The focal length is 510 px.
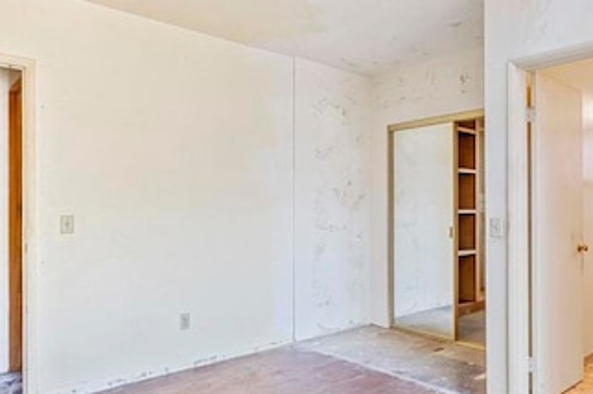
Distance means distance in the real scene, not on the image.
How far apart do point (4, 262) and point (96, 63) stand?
5.81 feet

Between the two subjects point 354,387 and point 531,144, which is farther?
point 354,387

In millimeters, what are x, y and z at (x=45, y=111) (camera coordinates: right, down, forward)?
(-1508, -527, 3582)

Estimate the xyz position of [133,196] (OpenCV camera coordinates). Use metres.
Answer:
(-1.09, 0.00, 3.88)

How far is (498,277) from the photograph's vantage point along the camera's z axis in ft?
9.44

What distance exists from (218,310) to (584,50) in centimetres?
321

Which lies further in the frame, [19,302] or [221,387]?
[19,302]

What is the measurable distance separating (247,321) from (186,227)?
94 cm

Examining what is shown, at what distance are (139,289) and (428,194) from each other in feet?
11.4

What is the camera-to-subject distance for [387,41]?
13.5ft

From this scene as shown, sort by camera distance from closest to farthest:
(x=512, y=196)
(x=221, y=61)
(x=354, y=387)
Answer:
1. (x=512, y=196)
2. (x=354, y=387)
3. (x=221, y=61)

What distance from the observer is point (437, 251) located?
6.11 metres

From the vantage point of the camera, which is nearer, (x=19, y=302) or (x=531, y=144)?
(x=531, y=144)

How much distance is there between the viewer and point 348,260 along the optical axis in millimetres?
5037

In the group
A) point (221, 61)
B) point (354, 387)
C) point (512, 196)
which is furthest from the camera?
point (221, 61)

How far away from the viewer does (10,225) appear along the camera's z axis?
14.8 ft

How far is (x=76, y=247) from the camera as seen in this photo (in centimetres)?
367

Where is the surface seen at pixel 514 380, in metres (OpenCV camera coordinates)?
(1.27, 1.07, 2.76)

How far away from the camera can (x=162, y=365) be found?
12.9 feet

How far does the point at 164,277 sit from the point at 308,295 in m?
1.33

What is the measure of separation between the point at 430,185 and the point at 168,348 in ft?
11.4

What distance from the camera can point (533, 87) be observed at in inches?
111

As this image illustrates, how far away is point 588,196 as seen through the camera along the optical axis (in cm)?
358
